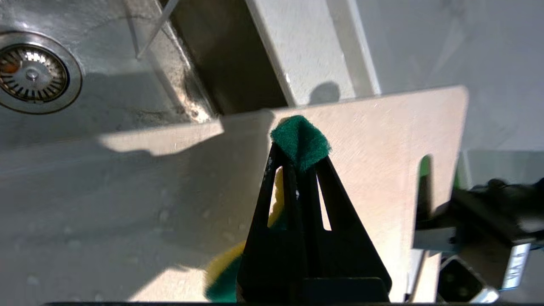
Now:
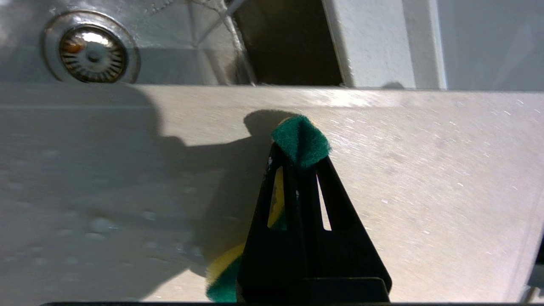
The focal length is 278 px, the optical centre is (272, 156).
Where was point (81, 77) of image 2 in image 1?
[20, 95]
